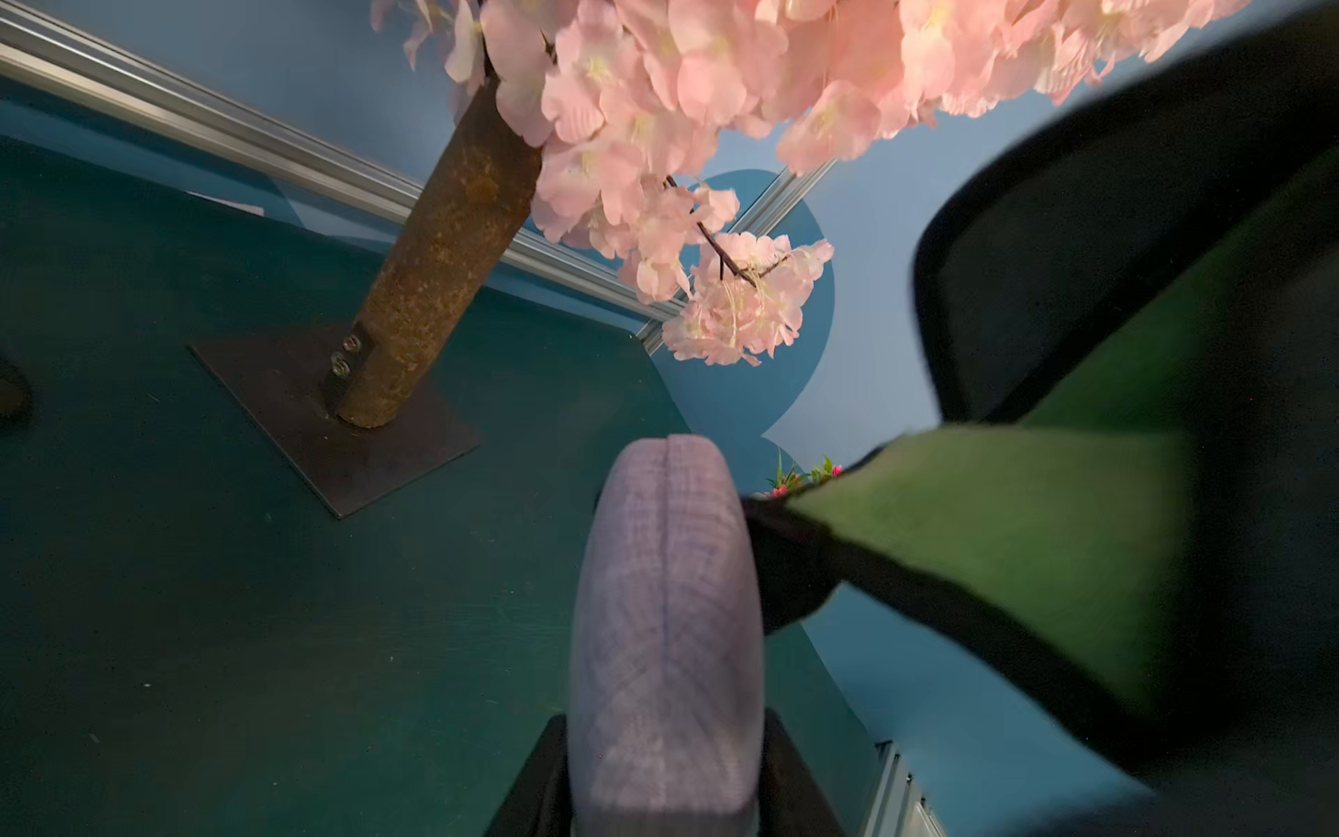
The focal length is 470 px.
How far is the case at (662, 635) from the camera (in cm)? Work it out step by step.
Real size: about 3.2 cm
Edges: (571, 635), (763, 635)
Size in pixels = 763 - 571 = 192 px
Depth = focal length * real size / size in pixels = 470 * 3.2 / 192 = 7.8 cm
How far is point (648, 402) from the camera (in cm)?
66.7
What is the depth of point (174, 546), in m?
0.24
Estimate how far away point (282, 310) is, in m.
0.35
